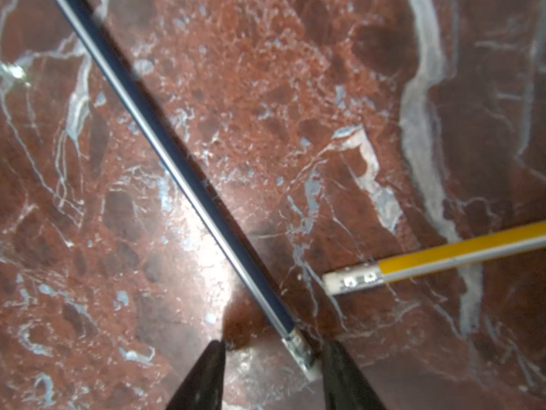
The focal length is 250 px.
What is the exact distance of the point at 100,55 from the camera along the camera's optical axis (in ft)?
0.279

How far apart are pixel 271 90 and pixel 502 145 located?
0.075 metres

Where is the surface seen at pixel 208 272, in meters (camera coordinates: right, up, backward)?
(-0.025, -0.024, -0.096)

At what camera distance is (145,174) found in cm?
9.3

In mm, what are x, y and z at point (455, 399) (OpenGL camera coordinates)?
(69, -68, -93)

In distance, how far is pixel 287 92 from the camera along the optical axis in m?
0.083

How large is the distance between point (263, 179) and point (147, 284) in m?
0.062

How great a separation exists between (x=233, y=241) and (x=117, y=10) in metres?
0.083

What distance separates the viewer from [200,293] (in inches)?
3.85

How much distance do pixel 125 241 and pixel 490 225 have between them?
0.131 meters

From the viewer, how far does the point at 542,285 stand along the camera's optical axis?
0.084 metres

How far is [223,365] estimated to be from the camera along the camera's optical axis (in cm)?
9.3

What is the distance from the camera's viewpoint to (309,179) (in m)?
0.087

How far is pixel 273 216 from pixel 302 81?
0.043 m

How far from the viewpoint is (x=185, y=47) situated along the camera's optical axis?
8.4cm

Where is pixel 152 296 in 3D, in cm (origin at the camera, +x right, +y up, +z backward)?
(-4.9, -3.5, -10.1)

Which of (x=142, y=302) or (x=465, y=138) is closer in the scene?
(x=465, y=138)

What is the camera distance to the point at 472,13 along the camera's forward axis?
74 mm

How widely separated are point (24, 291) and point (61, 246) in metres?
0.029
